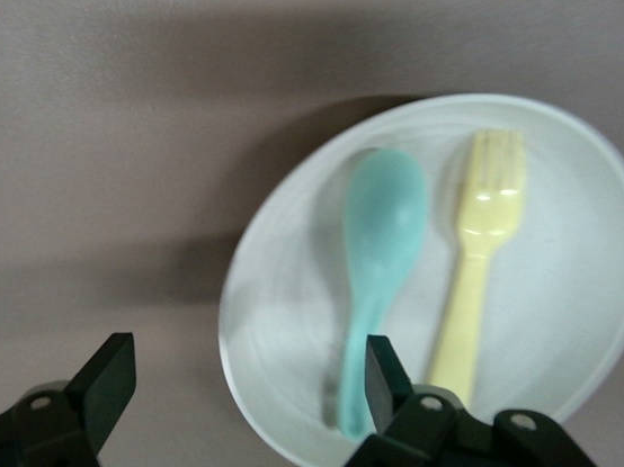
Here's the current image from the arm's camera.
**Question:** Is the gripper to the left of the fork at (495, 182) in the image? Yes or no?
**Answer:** Yes.

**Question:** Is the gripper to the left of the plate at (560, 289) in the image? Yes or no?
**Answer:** Yes.

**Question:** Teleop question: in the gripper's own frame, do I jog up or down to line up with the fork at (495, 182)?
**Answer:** Up.

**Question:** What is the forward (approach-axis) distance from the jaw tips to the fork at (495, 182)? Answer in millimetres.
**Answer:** 39 millimetres.

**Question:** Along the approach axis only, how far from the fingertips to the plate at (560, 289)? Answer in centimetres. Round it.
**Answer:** 7 centimetres.

